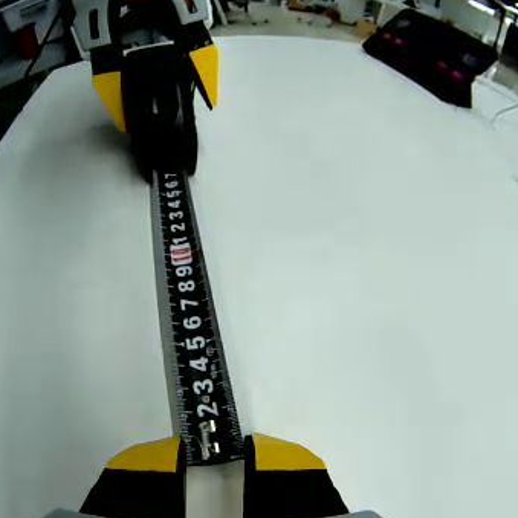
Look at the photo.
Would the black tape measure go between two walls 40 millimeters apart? Yes
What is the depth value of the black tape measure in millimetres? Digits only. 116
